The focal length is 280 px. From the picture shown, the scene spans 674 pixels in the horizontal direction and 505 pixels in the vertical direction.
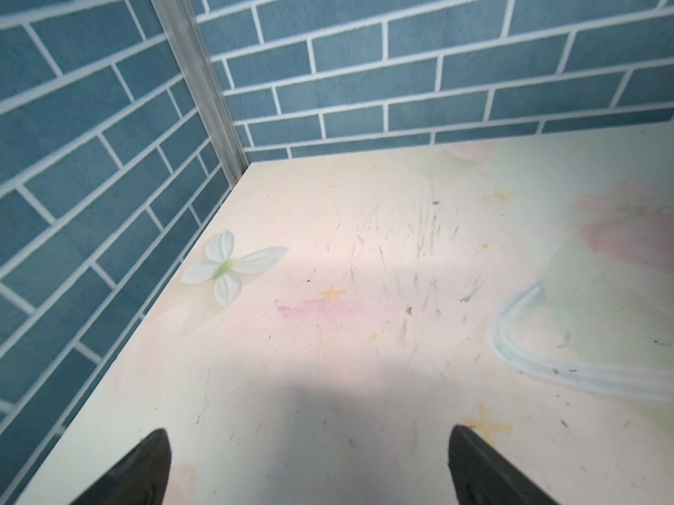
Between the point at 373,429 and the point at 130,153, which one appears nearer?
the point at 373,429

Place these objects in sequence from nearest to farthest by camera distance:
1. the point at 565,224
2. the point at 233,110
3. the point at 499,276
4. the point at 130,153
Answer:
1. the point at 499,276
2. the point at 565,224
3. the point at 130,153
4. the point at 233,110

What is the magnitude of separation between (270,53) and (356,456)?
440mm

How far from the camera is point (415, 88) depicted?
395 mm

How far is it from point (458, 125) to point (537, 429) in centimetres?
35.9

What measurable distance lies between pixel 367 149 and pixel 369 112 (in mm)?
49

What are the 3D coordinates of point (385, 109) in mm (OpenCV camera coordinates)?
(63, -182, 416)

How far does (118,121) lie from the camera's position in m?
0.296

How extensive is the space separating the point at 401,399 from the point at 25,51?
1.260ft

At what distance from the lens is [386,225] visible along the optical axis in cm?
30.3

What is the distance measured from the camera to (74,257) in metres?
0.248

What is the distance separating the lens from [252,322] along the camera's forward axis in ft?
0.786

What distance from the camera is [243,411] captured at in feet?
0.609

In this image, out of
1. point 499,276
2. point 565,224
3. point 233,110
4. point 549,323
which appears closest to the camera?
point 549,323

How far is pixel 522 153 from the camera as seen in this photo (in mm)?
357

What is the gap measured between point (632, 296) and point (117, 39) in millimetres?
505

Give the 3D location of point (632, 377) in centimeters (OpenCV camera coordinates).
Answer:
(16.9, 6.8, 17.8)

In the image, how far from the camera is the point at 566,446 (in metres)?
0.156

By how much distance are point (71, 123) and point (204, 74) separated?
0.675 feet

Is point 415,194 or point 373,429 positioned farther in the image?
point 415,194

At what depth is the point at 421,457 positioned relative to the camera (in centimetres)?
15.7

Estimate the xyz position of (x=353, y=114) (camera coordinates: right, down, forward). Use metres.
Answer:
(0.019, -0.182, 0.427)
